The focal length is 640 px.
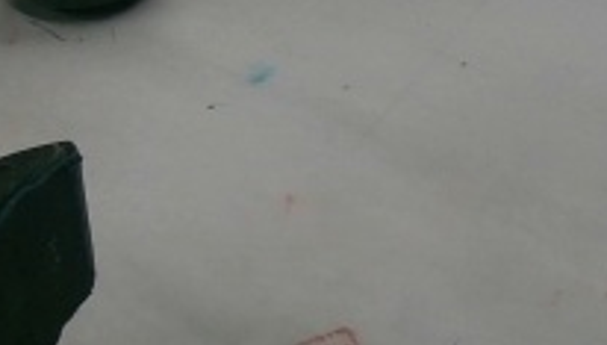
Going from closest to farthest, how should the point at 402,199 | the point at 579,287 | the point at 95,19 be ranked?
1. the point at 579,287
2. the point at 402,199
3. the point at 95,19

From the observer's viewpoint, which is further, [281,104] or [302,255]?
[281,104]

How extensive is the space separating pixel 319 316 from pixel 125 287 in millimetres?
48

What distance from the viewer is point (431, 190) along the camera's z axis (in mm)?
183

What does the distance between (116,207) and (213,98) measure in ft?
0.174

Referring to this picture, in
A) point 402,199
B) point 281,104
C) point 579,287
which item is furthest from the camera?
point 281,104

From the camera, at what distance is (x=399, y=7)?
0.842 feet

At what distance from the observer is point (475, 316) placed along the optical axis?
15.2cm

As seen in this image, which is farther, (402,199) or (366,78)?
(366,78)

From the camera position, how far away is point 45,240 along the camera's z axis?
0.257 ft

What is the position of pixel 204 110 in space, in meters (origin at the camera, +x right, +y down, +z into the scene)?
(-0.031, -0.020, 0.209)

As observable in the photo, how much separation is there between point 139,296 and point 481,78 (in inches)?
5.35

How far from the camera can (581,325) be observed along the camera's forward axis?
5.91 inches

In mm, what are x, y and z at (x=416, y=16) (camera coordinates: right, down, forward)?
(46, -63, 252)

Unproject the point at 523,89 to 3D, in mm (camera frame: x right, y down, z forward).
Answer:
(76, -29, 217)

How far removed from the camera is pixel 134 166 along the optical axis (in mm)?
191

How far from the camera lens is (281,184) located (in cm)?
18.5

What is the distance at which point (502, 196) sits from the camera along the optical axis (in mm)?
181

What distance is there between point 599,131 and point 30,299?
18.1cm

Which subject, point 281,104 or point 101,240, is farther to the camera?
point 281,104

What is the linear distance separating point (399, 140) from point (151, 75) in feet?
0.292

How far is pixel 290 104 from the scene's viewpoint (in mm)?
212
